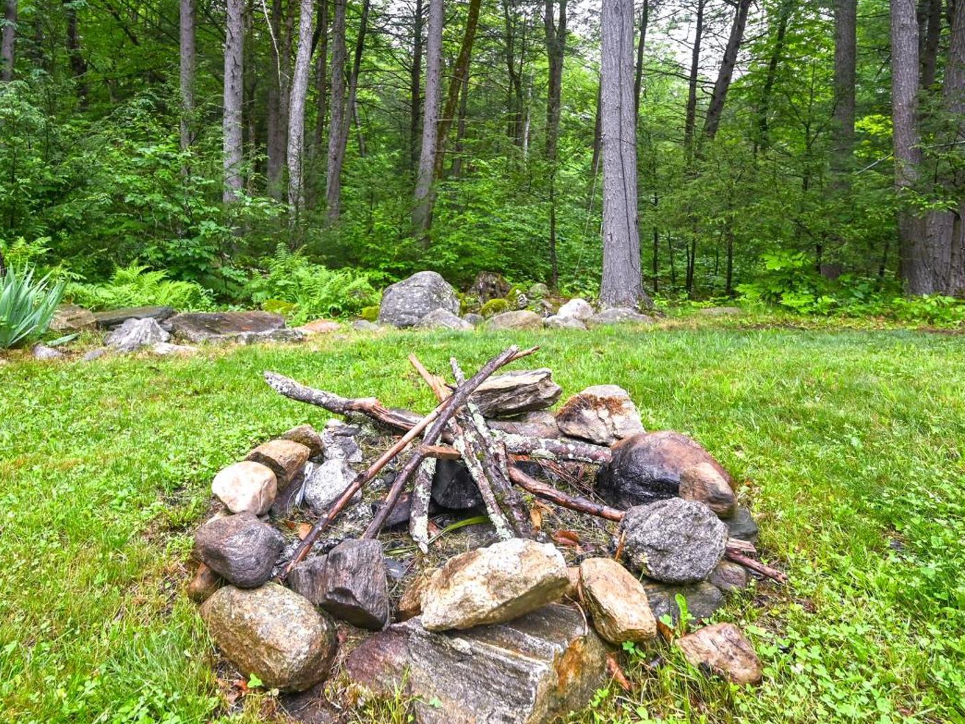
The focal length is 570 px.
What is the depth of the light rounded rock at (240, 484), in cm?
248.6
